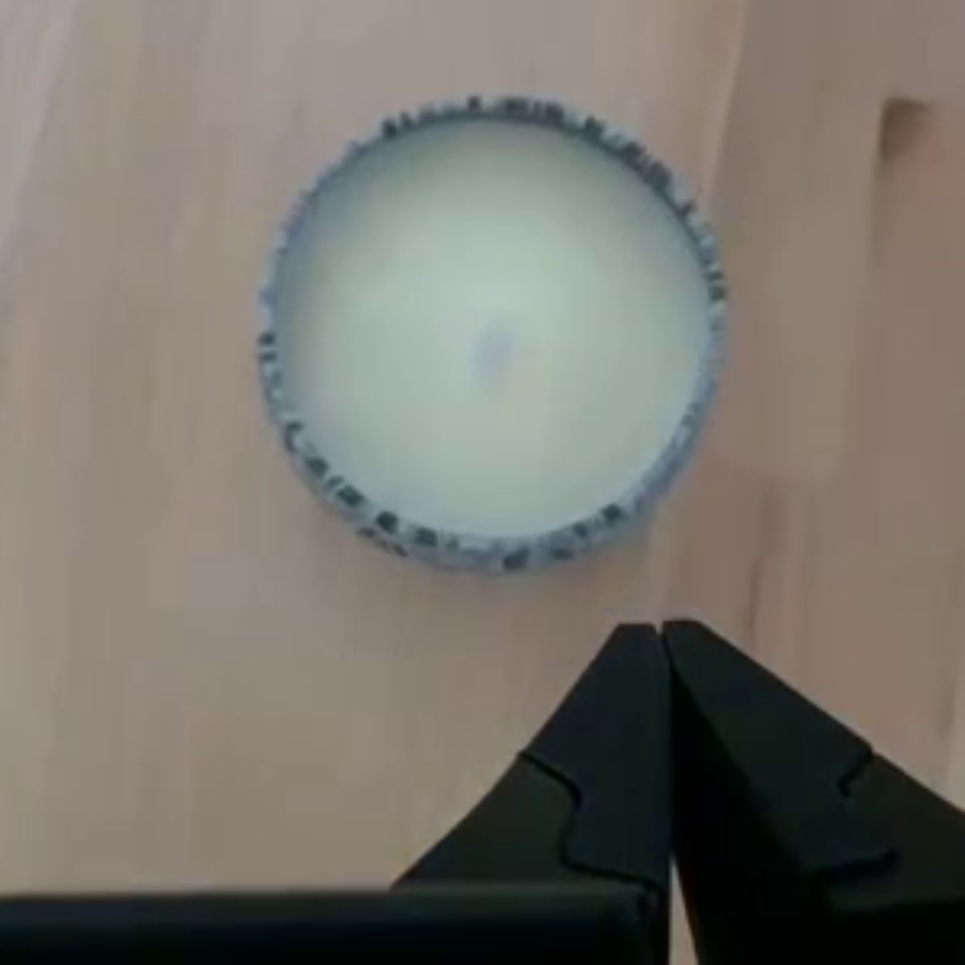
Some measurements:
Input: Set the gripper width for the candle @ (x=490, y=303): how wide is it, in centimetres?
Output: 5.9 cm
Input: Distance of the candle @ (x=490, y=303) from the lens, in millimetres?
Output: 138 mm
